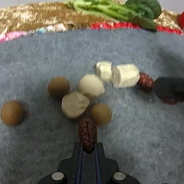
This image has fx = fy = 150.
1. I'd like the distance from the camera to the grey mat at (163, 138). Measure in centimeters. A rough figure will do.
Approx. 15 centimeters.
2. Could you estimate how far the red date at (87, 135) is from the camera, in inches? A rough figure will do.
Approx. 5 inches.
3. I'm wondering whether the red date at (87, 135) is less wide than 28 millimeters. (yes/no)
Yes.
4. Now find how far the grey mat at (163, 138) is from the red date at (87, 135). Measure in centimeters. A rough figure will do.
Approx. 9 centimeters.
